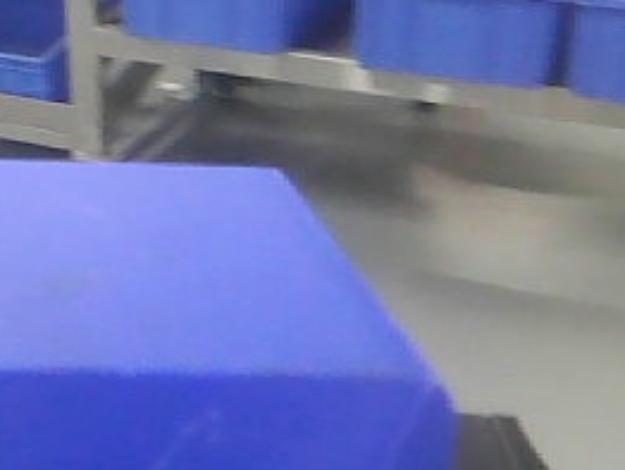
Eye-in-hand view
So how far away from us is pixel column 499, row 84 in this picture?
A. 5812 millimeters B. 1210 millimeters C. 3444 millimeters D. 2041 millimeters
D
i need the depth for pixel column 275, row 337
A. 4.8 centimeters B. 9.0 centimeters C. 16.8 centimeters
B
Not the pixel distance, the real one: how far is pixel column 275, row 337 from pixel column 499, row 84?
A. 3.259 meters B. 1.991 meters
B
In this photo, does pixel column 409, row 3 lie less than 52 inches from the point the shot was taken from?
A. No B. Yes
A
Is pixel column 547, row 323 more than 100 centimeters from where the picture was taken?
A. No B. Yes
B
